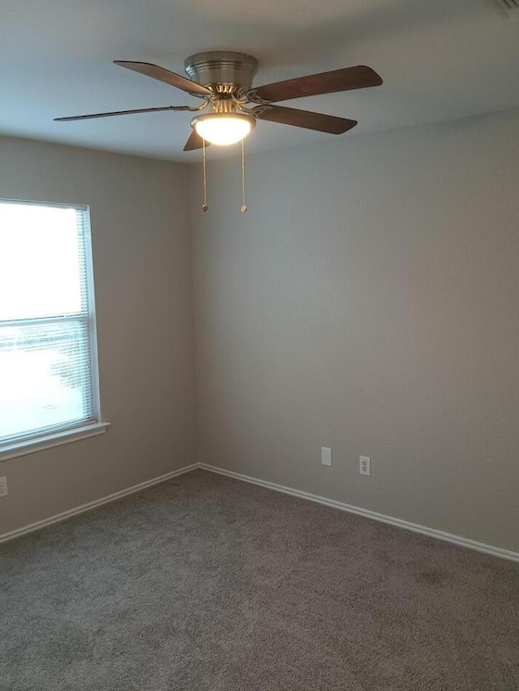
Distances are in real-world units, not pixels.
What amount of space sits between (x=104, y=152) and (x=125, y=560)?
2.53 m

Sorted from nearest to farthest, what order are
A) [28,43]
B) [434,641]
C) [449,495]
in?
1. [28,43]
2. [434,641]
3. [449,495]

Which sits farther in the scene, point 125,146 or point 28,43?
point 125,146

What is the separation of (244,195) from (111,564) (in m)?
2.50

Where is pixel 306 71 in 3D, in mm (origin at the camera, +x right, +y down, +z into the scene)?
(181, -1057, 2211)

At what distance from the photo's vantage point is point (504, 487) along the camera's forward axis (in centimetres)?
305

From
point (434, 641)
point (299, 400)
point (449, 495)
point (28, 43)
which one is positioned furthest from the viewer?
point (299, 400)

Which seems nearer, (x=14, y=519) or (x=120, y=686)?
(x=120, y=686)

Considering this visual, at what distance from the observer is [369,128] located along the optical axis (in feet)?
10.4

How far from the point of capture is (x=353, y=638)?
7.93 ft

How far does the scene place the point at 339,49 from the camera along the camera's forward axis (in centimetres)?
198

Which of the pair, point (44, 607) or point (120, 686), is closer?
point (120, 686)

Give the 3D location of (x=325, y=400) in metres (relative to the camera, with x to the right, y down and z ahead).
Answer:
(0.43, 0.36, 3.73)

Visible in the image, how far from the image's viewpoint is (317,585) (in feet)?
9.26

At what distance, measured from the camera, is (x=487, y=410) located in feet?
10.1

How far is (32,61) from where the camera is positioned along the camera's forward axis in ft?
6.61

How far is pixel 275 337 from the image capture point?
3930 millimetres

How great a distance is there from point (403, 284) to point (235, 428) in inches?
67.1

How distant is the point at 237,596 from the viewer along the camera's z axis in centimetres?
275

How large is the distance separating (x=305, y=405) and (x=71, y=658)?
2053mm

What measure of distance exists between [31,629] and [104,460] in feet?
4.67

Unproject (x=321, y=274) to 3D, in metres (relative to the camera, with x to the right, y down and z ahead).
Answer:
(0.39, -0.45, 3.65)

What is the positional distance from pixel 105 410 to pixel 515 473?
2559 millimetres
